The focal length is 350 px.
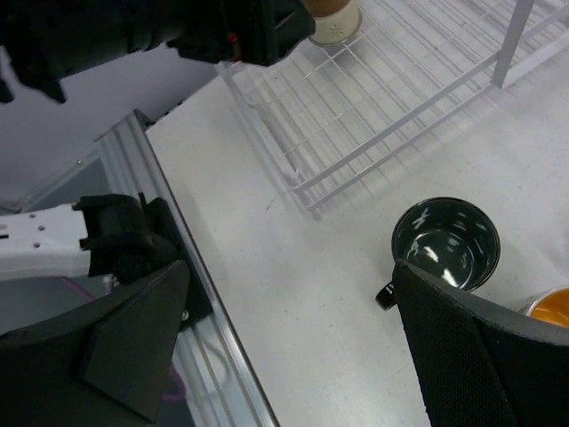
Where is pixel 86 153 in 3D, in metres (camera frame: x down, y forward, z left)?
(-0.118, 0.624, 0.369)

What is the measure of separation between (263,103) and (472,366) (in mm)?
506

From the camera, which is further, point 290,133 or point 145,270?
point 290,133

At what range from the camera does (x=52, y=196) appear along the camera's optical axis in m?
0.62

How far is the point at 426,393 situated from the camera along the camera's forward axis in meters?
0.11

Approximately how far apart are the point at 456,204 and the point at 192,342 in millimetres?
351

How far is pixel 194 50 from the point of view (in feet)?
0.90

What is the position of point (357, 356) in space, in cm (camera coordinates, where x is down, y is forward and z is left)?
(15.0, 38.2, -7.3)

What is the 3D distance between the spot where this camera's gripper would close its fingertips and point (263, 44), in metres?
0.18

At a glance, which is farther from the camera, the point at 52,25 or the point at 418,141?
the point at 418,141

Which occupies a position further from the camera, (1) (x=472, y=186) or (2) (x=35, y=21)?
(1) (x=472, y=186)

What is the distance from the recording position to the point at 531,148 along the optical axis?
15.40 inches

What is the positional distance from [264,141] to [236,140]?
0.162 ft

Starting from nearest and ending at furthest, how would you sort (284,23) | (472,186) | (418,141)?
(284,23) < (472,186) < (418,141)

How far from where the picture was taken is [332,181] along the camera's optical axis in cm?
45.8

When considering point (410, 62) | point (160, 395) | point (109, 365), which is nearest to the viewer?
point (109, 365)

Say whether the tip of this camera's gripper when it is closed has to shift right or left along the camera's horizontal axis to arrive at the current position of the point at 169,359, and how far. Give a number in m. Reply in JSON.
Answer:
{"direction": "left", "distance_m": 0.043}

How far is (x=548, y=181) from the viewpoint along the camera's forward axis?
0.38m

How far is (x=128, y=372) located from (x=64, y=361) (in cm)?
3.0

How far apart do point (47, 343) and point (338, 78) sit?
506 mm

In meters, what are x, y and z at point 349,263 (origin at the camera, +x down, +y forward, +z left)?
(0.053, 0.417, -0.069)

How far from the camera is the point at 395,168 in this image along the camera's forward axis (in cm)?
43.6

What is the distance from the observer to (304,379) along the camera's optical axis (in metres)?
0.39

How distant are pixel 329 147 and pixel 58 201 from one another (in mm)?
491

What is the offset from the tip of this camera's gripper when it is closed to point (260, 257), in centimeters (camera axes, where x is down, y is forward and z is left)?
(3.2, 30.8, 4.0)

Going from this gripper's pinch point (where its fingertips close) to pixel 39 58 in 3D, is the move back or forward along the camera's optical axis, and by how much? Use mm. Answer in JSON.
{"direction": "forward", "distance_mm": 45}

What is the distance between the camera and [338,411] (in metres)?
0.37
